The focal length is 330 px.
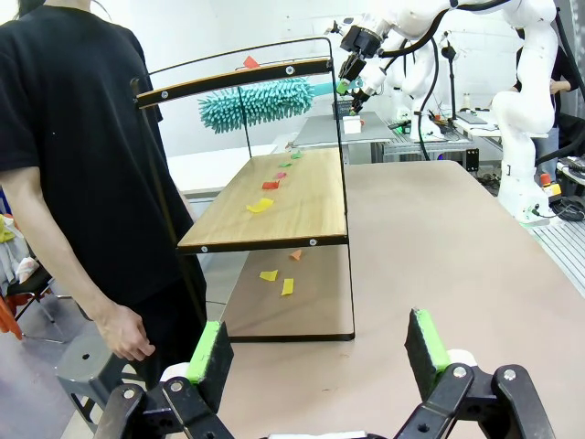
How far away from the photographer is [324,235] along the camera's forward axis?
1.157ft

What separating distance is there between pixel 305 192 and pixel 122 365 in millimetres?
1023

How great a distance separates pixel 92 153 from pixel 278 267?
39.5cm

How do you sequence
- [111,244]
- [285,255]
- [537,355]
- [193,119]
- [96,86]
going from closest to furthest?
[537,355] → [96,86] → [111,244] → [285,255] → [193,119]

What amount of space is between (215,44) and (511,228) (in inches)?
130.71

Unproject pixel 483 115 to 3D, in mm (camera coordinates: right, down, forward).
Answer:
(1536, -883, 2282)

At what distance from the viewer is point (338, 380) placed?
36.2 centimetres

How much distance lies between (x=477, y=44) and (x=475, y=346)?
12.036ft

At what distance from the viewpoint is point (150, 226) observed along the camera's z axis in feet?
2.005

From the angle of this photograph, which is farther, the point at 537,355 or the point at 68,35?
the point at 68,35

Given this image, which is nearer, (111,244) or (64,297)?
(111,244)

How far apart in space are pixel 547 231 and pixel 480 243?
18.86 inches

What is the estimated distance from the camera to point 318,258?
0.619 meters

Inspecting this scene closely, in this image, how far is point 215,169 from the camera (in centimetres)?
133.0

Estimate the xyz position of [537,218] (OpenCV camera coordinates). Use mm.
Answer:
(759, -21, 837)

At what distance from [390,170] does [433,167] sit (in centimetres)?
14.9

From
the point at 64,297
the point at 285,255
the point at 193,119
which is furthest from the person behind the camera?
the point at 193,119

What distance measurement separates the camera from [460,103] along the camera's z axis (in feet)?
9.656

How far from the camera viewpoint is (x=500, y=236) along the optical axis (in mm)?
588

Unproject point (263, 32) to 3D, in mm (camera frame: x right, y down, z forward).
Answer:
(-317, -2045, 3113)

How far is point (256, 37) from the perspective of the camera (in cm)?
314.1

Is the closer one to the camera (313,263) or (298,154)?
(313,263)

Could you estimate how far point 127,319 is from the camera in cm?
55.2
